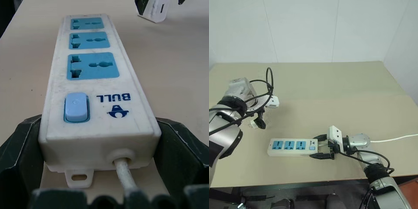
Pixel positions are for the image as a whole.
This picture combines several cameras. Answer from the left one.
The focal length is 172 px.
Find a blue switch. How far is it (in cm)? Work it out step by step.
Position in the image: (76, 107)
Endpoints: (64, 107), (88, 107)
Apparent size = 88 - 64 = 24 px
Actual size ≈ 1.2 cm
Depth = focal length × actual size / apparent size = 172 × 1.2 / 24 = 8.6 cm
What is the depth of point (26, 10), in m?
0.325
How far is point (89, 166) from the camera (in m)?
0.087
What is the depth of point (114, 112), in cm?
8.3
